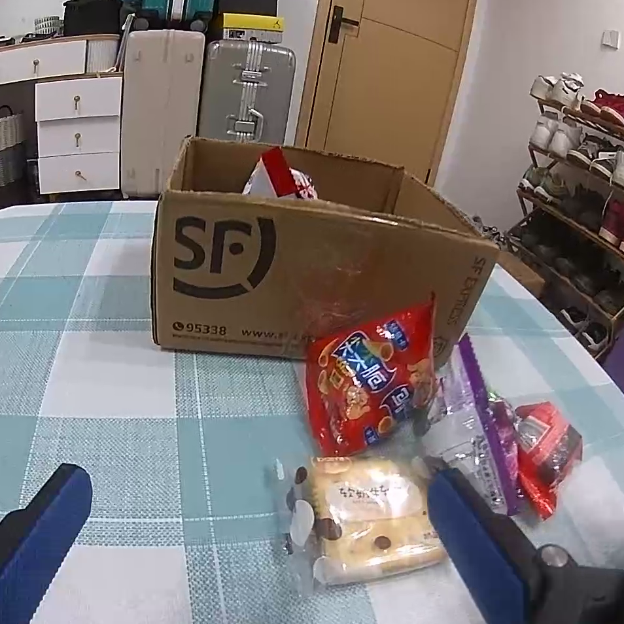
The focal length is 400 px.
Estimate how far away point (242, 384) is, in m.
0.237
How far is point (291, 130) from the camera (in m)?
1.921
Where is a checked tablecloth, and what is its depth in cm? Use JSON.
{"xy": [9, 366], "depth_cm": 21.6}
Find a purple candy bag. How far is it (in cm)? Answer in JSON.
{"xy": [479, 423], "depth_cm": 15.9}
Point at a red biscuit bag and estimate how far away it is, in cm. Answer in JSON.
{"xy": [368, 385], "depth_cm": 19.5}
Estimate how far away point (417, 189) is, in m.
0.300
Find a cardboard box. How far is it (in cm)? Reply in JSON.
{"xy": [301, 267], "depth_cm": 21.3}
